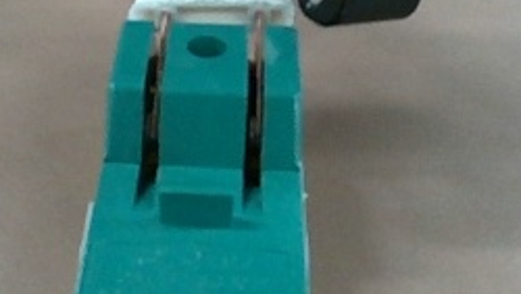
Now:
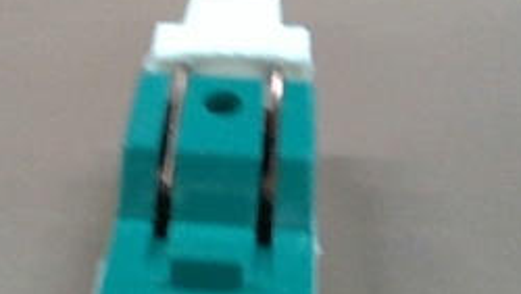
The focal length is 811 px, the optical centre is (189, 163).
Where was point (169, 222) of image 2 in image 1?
[157, 165]
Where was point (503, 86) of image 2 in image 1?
[476, 46]
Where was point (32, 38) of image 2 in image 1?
[7, 11]
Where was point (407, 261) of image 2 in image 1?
[391, 209]
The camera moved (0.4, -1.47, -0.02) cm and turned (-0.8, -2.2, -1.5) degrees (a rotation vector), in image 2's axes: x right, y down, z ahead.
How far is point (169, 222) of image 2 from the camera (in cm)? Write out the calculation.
In image 1: (157, 165)
Lens distortion: small
Corrected for the turn = (157, 165) rotated by (0.8, 2.2, 1.5) degrees = (188, 153)
Shift in y = 153 - 222 = -69 px
Pixels from centre = 153 - 163 = -10 px
Depth = (focal length * move down - pixels from centre * move ahead) / shift = (811 * (-1.47) - (-10) * (-0.02)) / (-69) = (-1192.17 - 0.2) / (-69) = -1192.37 / (-69) = 17.3 cm
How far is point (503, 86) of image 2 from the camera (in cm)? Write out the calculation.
In image 1: (476, 46)
Lens distortion: small
Corrected for the turn = (476, 46) rotated by (0.8, 2.2, 1.5) degrees = (515, 41)
Shift in y = 41 - 86 = -45 px
Pixels from centre = 41 - 163 = -122 px
Depth = (focal length * move down - pixels from centre * move ahead) / shift = (811 * (-1.47) - (-122) * (-0.02)) / (-45) = (-1192.17 - 2.44) / (-45) = -1194.61 / (-45) = 26.5 cm
